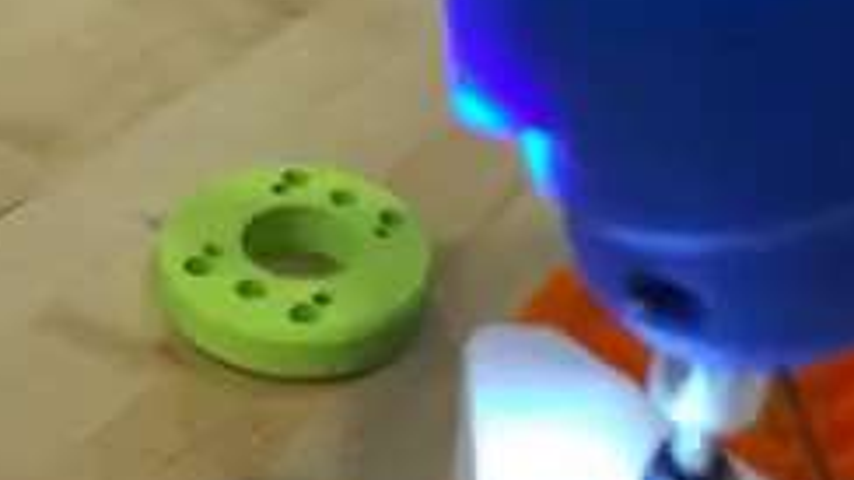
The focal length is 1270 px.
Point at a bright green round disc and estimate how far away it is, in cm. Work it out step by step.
Position in the image: (292, 247)
Edge pixels: (159, 271), (428, 271)
Span in pixels = 428 - 159 = 269 px
Actual span ≈ 8.4 cm
Distance from the camera = focal length · actual span / span in pixels = 1270 · 8.4 / 269 = 39.7 cm
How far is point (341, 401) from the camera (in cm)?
38.3
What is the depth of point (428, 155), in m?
0.49
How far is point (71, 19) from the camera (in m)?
0.54
